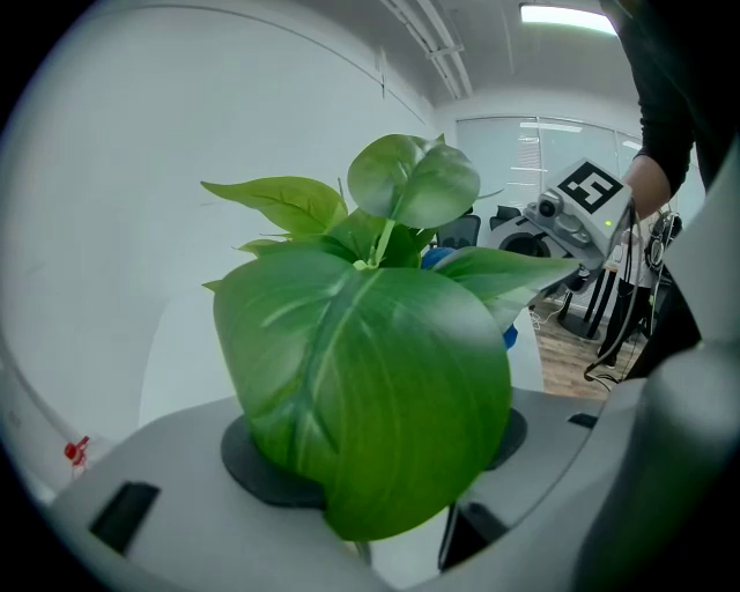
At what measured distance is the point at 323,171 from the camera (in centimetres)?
81.1

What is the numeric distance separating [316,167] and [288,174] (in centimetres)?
17.1

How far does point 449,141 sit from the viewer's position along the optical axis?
167.7 centimetres

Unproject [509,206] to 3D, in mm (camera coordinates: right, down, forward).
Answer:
(1617, -1037, 1616)

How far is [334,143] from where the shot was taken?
800mm

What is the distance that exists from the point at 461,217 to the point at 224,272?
75.63 inches

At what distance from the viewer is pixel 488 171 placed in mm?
1593

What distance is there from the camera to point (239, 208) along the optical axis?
565mm

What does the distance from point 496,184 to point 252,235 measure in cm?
243.2

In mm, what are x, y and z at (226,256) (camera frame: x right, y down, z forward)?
(-574, -153, 572)

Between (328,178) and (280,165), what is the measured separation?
0.286 meters

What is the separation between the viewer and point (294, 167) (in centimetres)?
68.7

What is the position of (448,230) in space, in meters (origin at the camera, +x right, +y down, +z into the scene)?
(0.776, -0.648, 1.635)

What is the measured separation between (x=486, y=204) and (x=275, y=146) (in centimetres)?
219.0

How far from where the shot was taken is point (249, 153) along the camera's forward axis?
512 mm

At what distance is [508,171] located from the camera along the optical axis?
147.1 centimetres

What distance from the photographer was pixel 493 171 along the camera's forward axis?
1.565m
